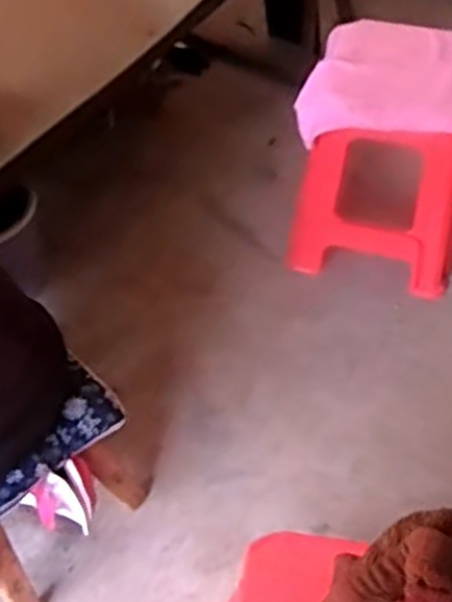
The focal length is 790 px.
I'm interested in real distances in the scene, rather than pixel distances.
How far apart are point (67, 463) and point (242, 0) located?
1796 mm

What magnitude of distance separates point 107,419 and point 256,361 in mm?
492

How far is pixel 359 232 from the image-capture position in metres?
1.644

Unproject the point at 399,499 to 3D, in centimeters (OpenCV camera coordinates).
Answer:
(33.1, 37.9, 147.3)

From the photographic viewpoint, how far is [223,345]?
5.555 ft

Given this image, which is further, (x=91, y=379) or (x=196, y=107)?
(x=196, y=107)

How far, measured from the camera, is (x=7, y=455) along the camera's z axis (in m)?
1.140

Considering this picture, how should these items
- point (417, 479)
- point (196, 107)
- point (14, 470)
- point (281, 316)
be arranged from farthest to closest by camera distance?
point (196, 107), point (281, 316), point (417, 479), point (14, 470)

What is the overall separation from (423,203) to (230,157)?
1.858 feet

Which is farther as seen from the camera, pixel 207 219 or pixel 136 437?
pixel 207 219

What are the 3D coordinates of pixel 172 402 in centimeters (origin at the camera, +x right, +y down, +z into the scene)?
(-10.9, 20.9, 161.7)

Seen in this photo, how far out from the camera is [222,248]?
71.72 inches

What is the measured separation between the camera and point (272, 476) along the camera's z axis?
1.494m

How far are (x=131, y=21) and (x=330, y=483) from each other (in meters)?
0.973

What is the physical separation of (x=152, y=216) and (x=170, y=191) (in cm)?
8.7

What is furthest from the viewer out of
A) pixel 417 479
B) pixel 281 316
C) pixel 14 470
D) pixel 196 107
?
pixel 196 107

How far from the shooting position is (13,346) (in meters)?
0.950

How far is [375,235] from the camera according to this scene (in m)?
1.638

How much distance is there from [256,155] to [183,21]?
0.434 meters

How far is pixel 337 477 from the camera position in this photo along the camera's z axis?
1504 mm

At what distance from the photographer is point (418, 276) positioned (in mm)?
1663

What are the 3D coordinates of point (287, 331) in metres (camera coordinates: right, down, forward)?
(0.134, 0.067, 1.692)
